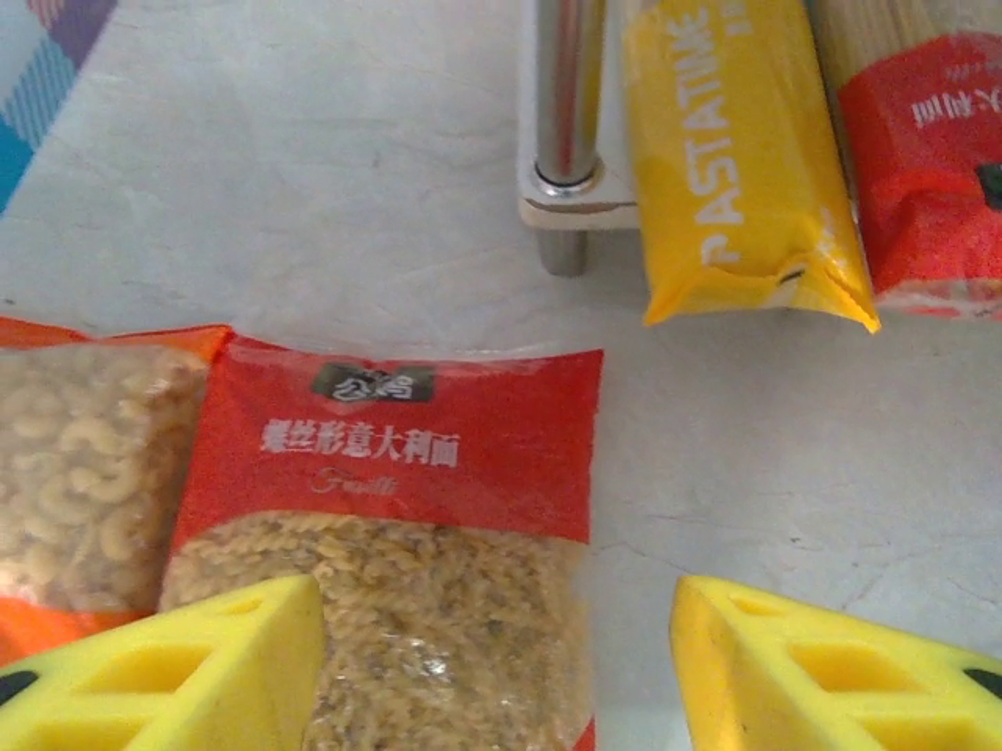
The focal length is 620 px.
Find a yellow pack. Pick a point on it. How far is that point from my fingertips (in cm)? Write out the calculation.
Where the fingertips would meet: at (497, 610), depth ≈ 9.3 cm
Yellow pack: at (746, 210), depth ≈ 19.7 cm
Forward = object depth - fingertip depth = 19.7 - 9.3 = 10.4 cm
Right of the fingertips ≈ 8.1 cm
Down from the fingertips ≈ -8.9 cm
Distance = sqrt(forward^2 + right^2 + down^2) = sqrt(10.4^2 + 8.1^2 + (-8.9)^2) = 15.9 cm
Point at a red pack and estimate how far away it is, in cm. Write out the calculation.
Position in the image: (423, 484)
Opposite edges: (174, 540), (584, 549)
Size in the image = sqrt((584 - 174)^2 + (549 - 540)^2) = 410 px
Real size ≈ 15.4 cm
Distance from the camera = focal length * real size / size in the image = 620 * 15.4 / 410 = 23.3 cm
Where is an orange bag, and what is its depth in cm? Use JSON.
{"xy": [99, 413], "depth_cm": 24.4}
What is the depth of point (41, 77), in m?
0.457
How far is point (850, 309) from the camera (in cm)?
20.1
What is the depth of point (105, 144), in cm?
38.3
